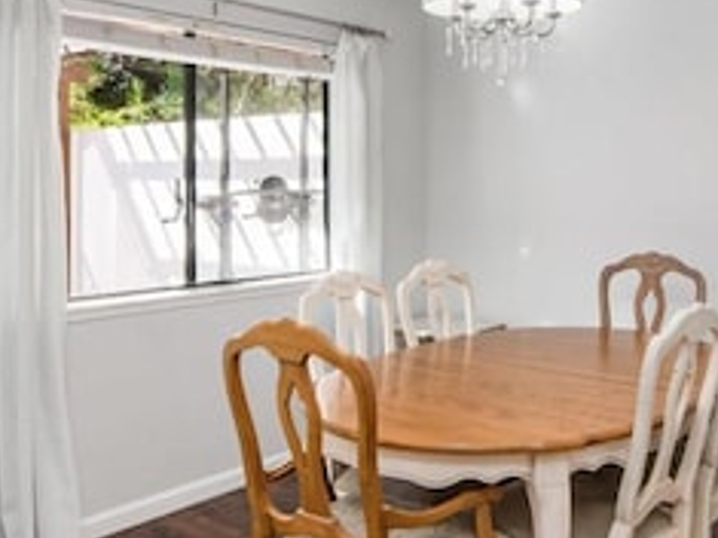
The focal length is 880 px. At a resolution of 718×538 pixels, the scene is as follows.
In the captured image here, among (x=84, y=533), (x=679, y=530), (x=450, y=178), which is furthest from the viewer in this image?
(x=450, y=178)

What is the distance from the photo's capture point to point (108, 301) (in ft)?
11.4

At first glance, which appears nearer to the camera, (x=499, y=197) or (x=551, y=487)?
(x=551, y=487)

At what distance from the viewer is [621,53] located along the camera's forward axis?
4.11 metres

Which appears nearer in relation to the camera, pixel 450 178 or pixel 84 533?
pixel 84 533

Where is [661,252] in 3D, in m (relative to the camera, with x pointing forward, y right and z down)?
(4.03, 1.41, -0.08)

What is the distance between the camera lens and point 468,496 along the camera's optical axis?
6.61 feet

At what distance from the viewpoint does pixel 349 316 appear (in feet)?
10.0

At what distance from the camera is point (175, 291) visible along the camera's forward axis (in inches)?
148

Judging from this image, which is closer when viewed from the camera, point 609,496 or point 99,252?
point 609,496

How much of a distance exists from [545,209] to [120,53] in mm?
2178

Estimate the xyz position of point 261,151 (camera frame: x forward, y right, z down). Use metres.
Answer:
(4.18, -0.46, -0.56)

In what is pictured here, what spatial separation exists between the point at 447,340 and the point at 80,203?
1.61 metres

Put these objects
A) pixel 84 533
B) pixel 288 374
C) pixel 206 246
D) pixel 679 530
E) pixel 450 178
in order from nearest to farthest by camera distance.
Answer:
pixel 288 374 → pixel 679 530 → pixel 84 533 → pixel 206 246 → pixel 450 178

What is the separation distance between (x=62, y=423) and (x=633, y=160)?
8.99 feet

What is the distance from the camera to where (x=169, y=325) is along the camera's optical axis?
365cm

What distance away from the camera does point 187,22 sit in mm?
3596

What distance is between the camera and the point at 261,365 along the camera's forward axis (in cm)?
408

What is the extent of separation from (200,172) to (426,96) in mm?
1554

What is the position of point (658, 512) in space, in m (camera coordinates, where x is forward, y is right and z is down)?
(2.31, 0.79, 0.64)

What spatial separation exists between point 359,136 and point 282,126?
0.38m

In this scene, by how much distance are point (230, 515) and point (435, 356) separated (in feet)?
3.99

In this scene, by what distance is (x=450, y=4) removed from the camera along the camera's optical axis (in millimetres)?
2536
